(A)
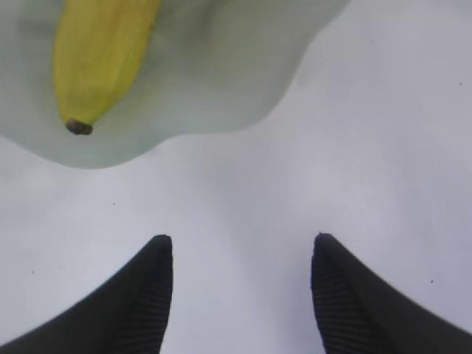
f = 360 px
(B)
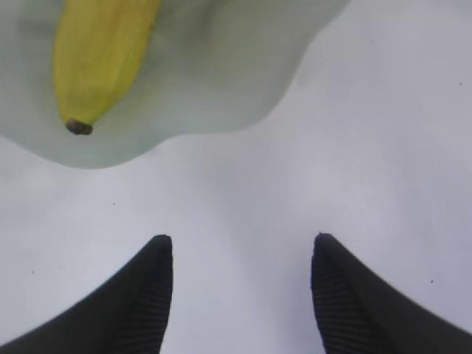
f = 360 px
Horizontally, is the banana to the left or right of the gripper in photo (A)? left
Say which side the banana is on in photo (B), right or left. left
